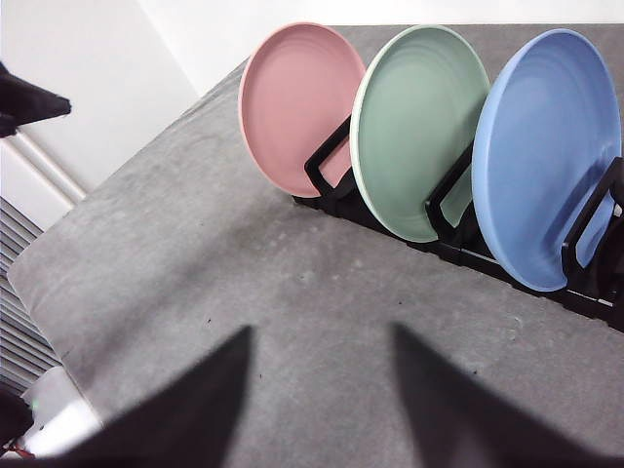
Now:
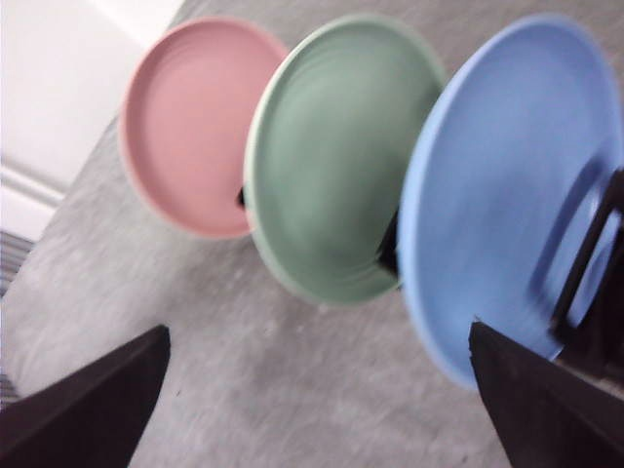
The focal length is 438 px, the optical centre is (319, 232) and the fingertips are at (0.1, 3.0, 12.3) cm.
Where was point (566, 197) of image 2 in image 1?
[576, 185]
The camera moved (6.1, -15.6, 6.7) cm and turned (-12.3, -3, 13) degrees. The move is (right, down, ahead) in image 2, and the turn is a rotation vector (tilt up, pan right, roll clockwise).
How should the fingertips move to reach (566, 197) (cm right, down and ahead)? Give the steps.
In image 1: (576, 185)
Lens distortion: small
Without the rotation = (576, 185) rotated by (12.3, 3, -13) degrees = (595, 17)
Disparity in y = 17 - 197 = -180 px
Pixels from centre = 17 - 232 = -215 px
Depth = (focal length × move down - pixels from centre × move ahead) / disparity = (438 × (-15.6) - (-215) × 6.7) / (-180) = (-6832.8 - (-1440.5)) / (-180) = -5392.3 / (-180) = 30.0 cm
Right of the camera ≈ 16.8 cm
Down from the camera ≈ -2.4 cm
Offset = (right, down, depth) - fingertips = (16.8, -2.4, 30.0) - (0.1, 3.0, 12.3) = (16.7, -5.4, 17.7) cm
Between the fingers? no
